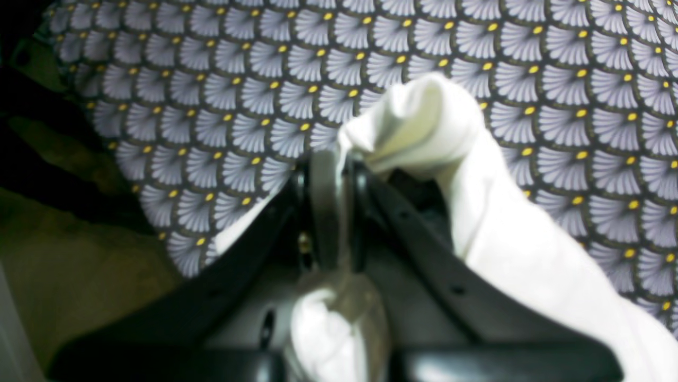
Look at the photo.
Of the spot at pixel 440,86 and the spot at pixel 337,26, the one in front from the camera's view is the spot at pixel 440,86.
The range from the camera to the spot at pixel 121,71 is 8 inches.
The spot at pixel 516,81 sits 7 inches from the camera.
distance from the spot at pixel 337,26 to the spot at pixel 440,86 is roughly 4 inches
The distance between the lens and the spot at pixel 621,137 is 7 inches.
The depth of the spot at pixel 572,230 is 6 inches.
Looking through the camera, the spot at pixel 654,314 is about 6 inches away.
